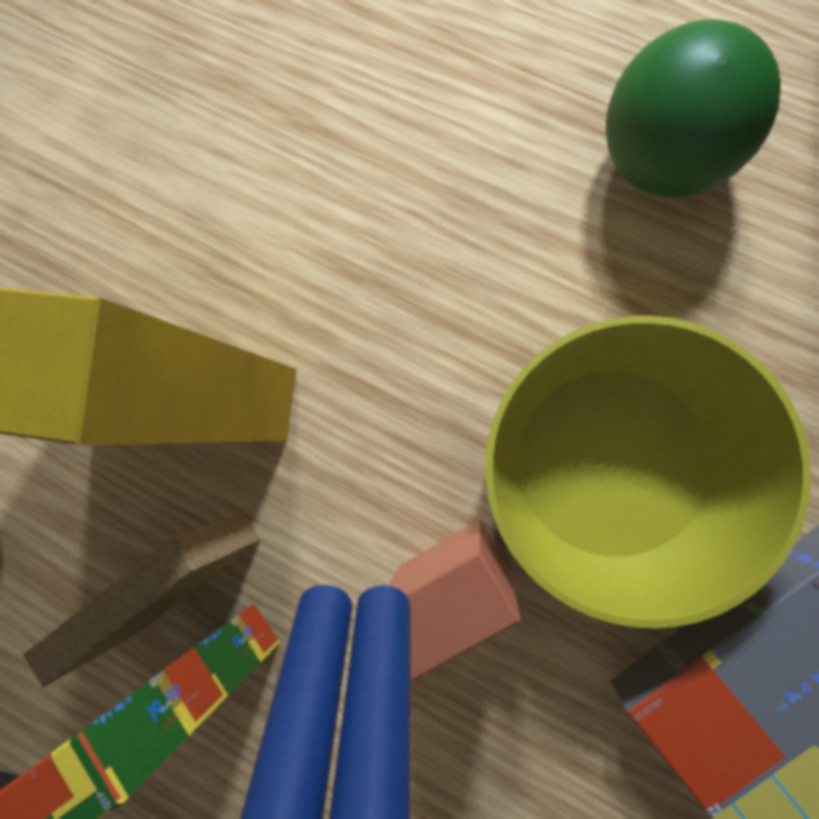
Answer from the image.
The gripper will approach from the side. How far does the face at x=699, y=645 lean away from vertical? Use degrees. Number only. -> 0
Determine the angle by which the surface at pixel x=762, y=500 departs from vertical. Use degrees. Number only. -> 11
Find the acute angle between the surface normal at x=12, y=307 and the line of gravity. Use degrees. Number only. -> 0
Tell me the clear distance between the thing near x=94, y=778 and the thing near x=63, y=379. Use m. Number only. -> 0.07
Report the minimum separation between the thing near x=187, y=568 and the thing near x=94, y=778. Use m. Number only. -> 0.02
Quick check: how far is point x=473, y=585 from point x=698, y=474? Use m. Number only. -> 0.11
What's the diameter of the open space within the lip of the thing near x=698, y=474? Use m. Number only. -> 0.10
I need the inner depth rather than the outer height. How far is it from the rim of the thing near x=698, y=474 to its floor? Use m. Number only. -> 0.04
